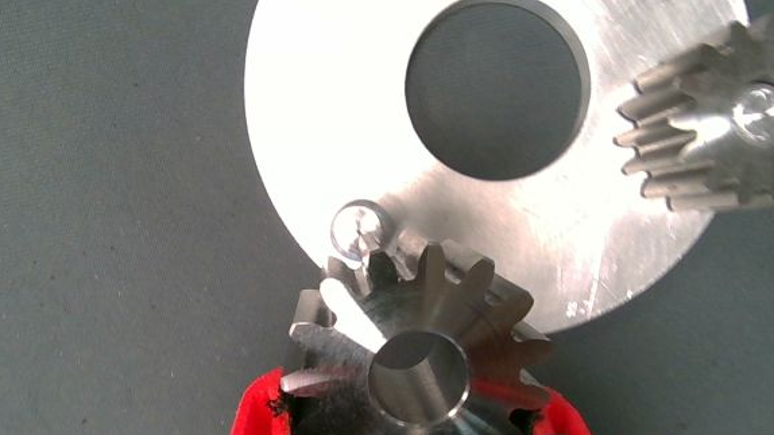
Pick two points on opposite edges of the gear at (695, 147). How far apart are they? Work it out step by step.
Physical size ≈ 3.7 cm
Edge pixels: (695, 49), (695, 208)
Size in the image = 208 − 49 = 159 px
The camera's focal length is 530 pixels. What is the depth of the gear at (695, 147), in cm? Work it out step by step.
Depth = focal length × physical size / size in the image = 530 × 3.7 / 159 = 12.3 cm
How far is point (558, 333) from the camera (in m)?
0.152
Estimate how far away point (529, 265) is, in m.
0.147
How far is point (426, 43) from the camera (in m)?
0.147
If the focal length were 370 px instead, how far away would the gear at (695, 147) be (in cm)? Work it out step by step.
Depth = focal length × physical size / size in the image = 370 × 3.7 / 159 = 8.6 cm
